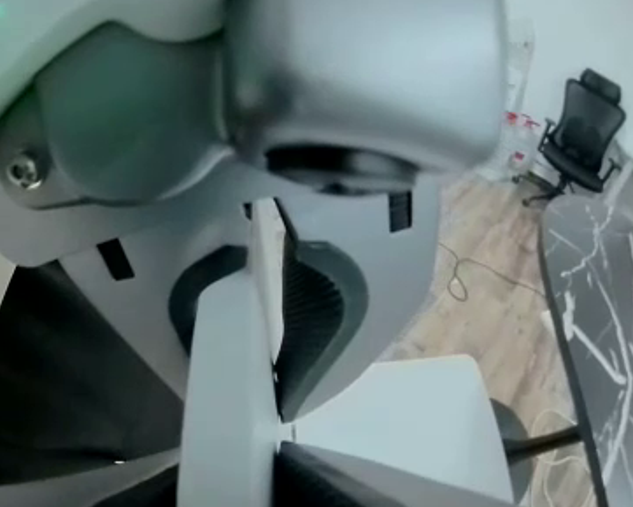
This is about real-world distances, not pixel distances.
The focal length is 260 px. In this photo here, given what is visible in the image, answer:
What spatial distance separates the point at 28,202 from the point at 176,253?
0.235 ft

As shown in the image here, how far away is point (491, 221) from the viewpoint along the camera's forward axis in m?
1.65

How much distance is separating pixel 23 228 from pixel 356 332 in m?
0.14

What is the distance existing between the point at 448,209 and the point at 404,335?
1.00m

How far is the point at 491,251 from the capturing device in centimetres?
143.8

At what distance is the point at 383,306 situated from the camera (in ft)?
0.33

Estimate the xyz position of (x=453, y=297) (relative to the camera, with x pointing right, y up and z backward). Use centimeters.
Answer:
(62.2, -17.4, -117.5)

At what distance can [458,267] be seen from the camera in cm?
131.5

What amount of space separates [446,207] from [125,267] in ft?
6.10

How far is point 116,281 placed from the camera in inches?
2.96

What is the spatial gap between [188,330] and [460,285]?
136.1 cm

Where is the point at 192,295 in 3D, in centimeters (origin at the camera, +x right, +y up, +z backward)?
(-4.2, -1.3, -8.3)

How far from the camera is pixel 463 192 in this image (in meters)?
1.87

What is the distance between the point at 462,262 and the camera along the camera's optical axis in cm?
134.5

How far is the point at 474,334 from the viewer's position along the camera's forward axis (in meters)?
1.05

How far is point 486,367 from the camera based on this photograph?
0.94m

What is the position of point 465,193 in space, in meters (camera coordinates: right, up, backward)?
(1.039, 0.440, -1.853)
